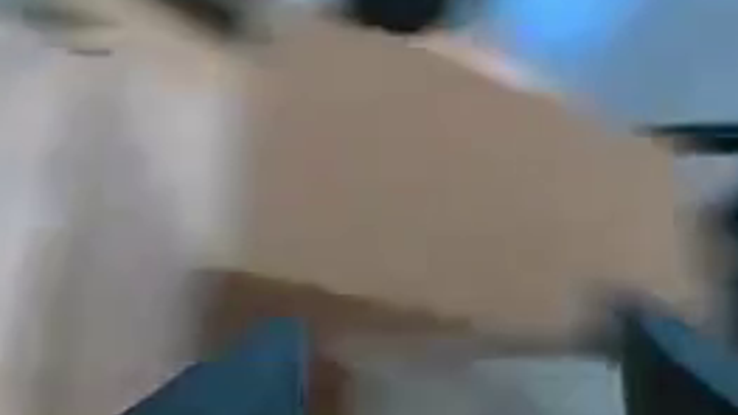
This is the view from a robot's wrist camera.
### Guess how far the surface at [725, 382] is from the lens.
I'd estimate 83 mm.

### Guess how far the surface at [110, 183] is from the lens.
I'd estimate 671 mm.

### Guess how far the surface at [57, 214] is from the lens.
I'd estimate 638 mm.

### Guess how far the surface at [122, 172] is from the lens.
I'd estimate 680 mm.

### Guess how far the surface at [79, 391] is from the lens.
I'd estimate 580 mm.

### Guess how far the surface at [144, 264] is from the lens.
I'd estimate 648 mm.

